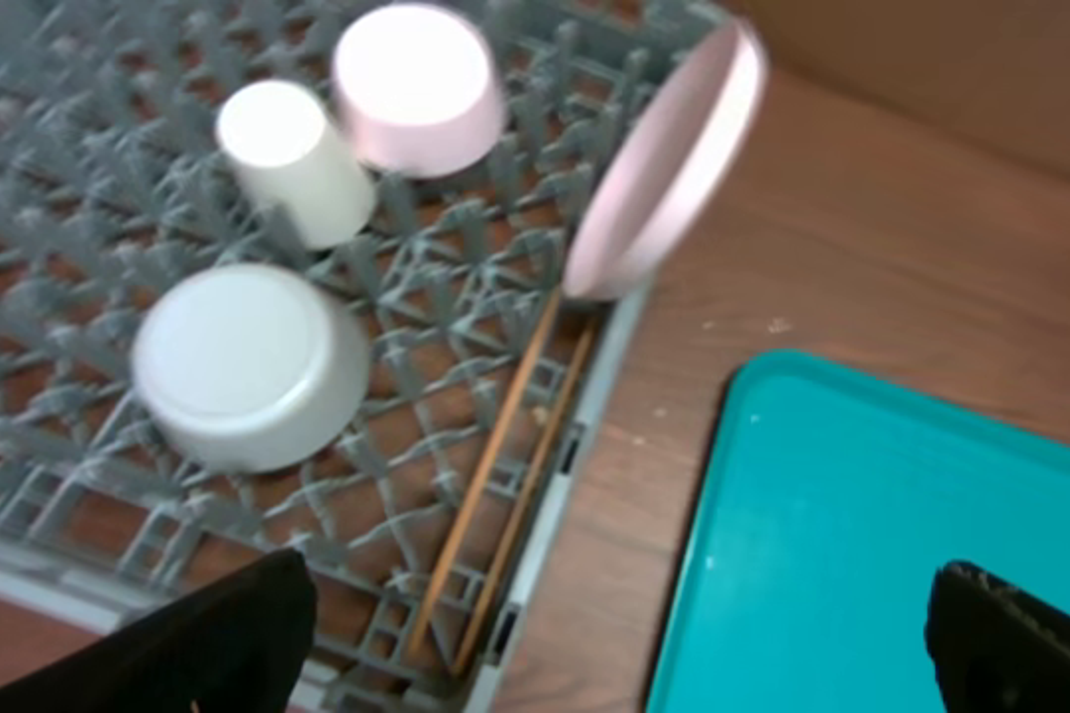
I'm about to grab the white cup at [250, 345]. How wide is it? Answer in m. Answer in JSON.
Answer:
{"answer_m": 0.11}
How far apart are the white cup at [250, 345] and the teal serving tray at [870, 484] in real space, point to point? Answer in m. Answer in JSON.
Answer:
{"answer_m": 0.41}
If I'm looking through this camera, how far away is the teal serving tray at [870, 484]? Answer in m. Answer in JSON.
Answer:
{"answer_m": 0.46}
